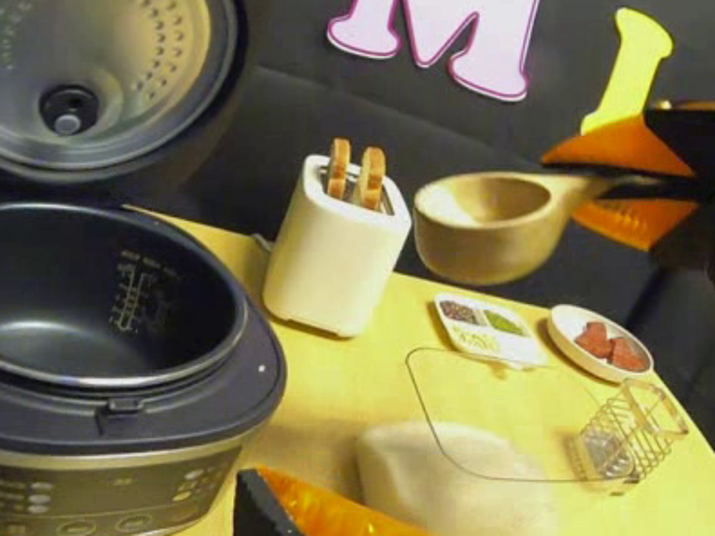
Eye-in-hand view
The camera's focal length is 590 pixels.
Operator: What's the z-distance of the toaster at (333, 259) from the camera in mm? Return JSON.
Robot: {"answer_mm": 620}
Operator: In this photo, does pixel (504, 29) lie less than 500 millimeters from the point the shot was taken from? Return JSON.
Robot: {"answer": false}
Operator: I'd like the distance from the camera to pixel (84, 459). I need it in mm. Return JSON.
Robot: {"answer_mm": 210}
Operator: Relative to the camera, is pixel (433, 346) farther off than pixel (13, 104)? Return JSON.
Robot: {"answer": true}
